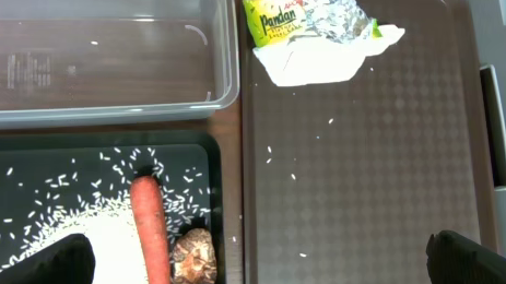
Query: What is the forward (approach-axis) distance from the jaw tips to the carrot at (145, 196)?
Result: 19.7cm
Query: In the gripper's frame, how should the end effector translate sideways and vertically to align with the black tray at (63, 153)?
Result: 19.4cm to the left, 10.5cm down
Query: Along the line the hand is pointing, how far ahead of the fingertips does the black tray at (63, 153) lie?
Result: 22.9cm
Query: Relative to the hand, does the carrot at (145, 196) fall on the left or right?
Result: left
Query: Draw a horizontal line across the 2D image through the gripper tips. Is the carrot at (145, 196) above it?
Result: yes
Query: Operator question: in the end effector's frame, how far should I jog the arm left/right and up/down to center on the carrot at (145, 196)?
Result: 10.8cm to the left, 13.3cm down
